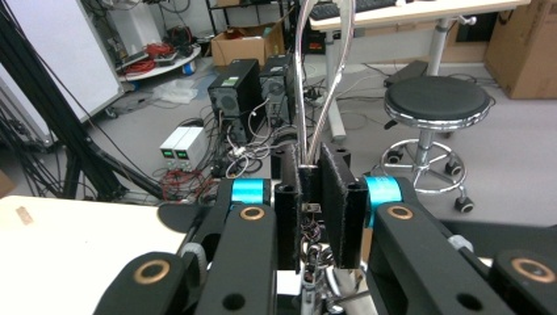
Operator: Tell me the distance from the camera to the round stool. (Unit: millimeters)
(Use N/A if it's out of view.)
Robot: 903
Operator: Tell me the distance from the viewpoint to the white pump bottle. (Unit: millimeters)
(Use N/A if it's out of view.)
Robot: N/A
